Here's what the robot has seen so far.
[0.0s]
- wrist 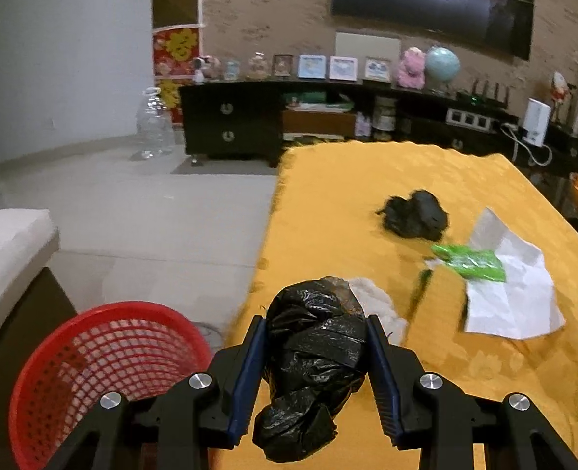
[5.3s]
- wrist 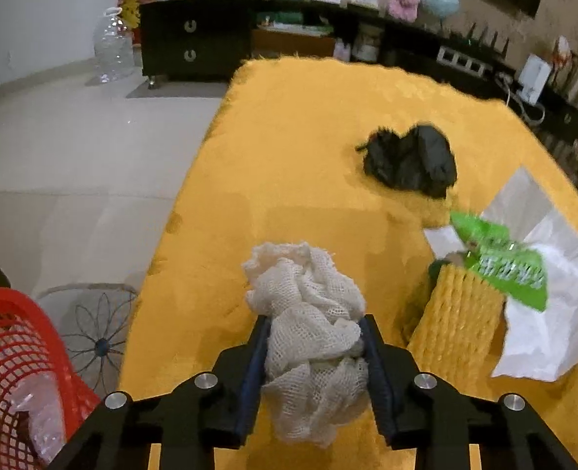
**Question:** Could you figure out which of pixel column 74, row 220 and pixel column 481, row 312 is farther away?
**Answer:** pixel column 74, row 220

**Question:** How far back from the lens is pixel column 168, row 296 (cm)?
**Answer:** 15.8

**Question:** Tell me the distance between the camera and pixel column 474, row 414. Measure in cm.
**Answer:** 5.8

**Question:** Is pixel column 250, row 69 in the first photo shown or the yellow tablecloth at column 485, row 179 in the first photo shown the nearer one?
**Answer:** yellow tablecloth at column 485, row 179 in the first photo shown

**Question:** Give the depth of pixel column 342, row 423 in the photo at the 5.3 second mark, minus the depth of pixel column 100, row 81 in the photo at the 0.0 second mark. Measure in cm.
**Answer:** -157.8

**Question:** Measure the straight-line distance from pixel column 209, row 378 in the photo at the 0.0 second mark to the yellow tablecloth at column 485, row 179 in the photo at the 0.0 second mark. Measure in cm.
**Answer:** 62.9

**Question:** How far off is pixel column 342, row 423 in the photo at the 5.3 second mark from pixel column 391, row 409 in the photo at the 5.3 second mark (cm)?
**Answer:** 3.5

